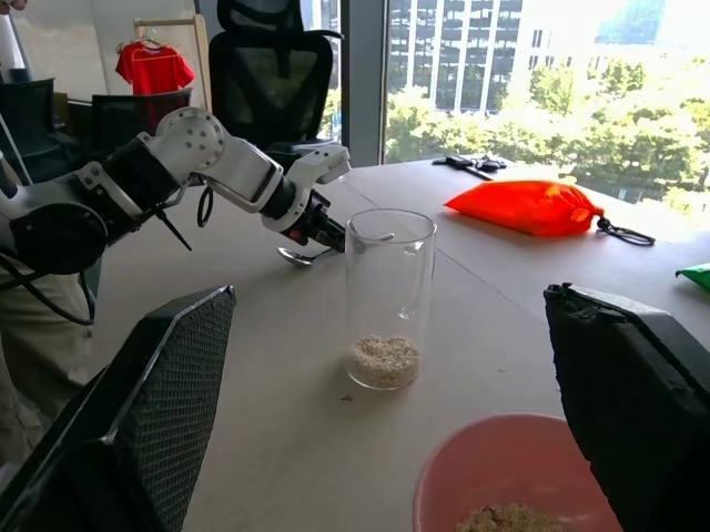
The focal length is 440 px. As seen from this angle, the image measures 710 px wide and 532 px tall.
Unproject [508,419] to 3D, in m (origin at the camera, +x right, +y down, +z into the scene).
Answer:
(0.087, 0.084, 0.240)

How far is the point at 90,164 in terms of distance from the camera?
14.83 inches

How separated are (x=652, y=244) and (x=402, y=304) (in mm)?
456

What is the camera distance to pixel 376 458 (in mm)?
282

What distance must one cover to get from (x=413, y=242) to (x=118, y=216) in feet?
0.868

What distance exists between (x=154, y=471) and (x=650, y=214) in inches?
31.20

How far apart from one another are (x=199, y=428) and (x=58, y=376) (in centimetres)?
100.0

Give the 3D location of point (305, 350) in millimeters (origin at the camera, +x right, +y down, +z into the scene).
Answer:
(-40, 72, 379)

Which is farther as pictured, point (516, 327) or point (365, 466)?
point (516, 327)

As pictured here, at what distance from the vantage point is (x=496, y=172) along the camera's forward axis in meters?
0.862

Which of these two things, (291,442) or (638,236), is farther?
(638,236)

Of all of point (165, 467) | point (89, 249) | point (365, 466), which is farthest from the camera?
point (89, 249)

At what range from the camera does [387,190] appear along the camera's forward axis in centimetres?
77.6

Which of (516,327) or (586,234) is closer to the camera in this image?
(516,327)

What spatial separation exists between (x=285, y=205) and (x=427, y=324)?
0.619 feet

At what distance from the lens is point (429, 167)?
901mm

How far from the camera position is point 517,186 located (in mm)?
619

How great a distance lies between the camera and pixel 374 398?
331mm

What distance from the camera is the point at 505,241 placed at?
1.923ft

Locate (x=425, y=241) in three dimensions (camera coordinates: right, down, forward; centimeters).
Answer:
(5.1, -1.8, 30.1)

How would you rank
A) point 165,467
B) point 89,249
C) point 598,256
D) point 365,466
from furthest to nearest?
point 598,256 → point 89,249 → point 365,466 → point 165,467

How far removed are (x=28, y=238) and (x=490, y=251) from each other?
48.5 cm

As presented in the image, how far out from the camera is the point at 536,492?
0.236 m
